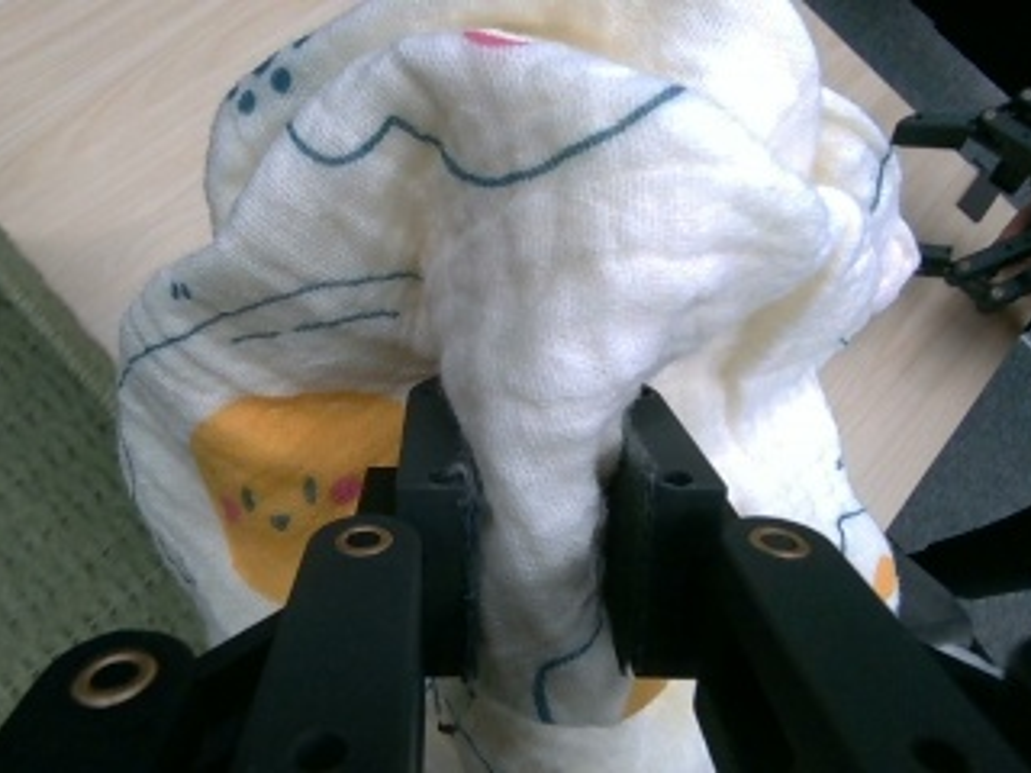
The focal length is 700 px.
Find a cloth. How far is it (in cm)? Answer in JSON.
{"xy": [555, 198], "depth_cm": 7.6}
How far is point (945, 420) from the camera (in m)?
0.459
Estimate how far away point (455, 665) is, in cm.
8.2
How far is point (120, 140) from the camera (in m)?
0.388
